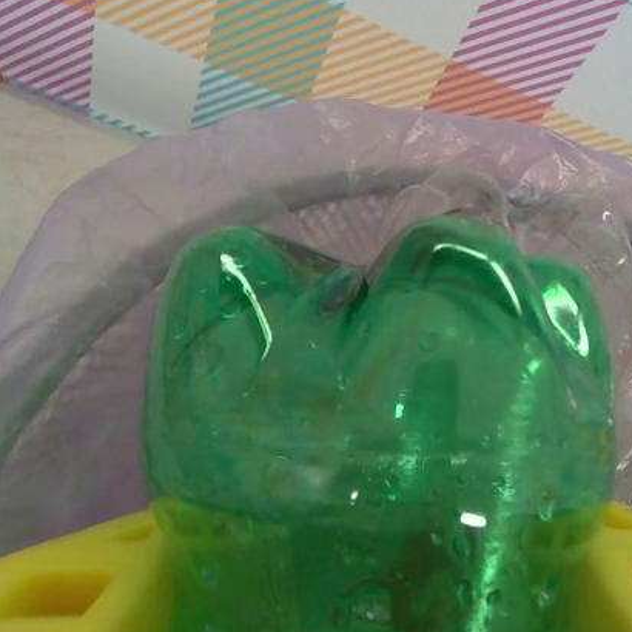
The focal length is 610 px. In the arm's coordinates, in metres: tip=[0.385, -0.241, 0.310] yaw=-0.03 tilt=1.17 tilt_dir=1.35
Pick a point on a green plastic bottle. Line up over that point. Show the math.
Green plastic bottle: at (378, 424)
Where the gripper would land: (364, 531)
Error right in the image ≈ -0.013 m, ignoring height (the point only appears right of the landing spot because of the viewpoint)
Error up in the image ≈ 0.001 m
Image right, in the arm's axes = (cos(yaw), sin(yaw)) = (cos(-0.03), sin(-0.03)) = (1.000, -0.030)
Image up, in the arm's axes = (-sin(yaw), cos(yaw)) = (0.030, 1.000)
Move = error right · image right + error up · image up = -0.013 · (1.000, -0.030) + 0.001 · (0.030, 1.000) = (-0.013, 0.001) m
Goal = tip + move = (0.385, -0.241) + (-0.013, 0.001) = (0.372, -0.240) m
Distance to move = √((-0.013)² + 0.001²) = 0.013 m
Lined up to begin with (within 0.02 m)? 0.013 < 0.02, so yes
